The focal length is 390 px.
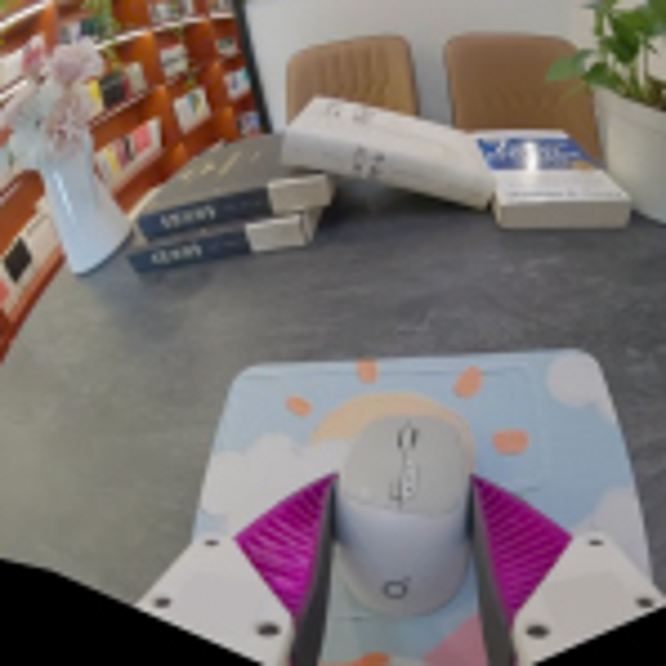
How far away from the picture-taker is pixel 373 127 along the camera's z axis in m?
0.374

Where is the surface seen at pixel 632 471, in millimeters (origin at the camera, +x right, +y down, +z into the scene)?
(163, 80, 160)

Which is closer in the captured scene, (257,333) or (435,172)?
(257,333)

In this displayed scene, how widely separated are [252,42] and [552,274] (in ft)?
4.482

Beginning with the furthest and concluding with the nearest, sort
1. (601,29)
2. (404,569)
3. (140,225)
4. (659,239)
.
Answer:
(140,225)
(659,239)
(601,29)
(404,569)

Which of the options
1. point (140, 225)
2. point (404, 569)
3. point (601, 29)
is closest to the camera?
point (404, 569)

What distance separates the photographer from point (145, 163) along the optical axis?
6.373 ft

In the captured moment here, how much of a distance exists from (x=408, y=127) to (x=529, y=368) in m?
0.312

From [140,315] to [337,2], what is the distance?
123.1 cm

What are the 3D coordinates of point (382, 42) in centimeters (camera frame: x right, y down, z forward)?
(10.7, -88.5, 94.2)

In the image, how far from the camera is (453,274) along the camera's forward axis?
0.306 metres

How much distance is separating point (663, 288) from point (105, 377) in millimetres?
510

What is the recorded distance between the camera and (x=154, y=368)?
0.317 metres

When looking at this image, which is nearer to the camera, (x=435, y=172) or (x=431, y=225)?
(x=435, y=172)

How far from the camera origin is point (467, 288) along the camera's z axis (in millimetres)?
292

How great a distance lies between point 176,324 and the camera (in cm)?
35.1

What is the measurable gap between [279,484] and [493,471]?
0.398 ft

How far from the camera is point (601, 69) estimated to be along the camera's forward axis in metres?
0.228

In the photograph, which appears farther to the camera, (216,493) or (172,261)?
(172,261)

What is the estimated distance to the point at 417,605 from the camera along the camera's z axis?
0.133 m

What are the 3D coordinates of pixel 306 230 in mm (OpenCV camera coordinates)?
(-29, -101, 378)

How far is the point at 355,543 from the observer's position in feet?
0.441
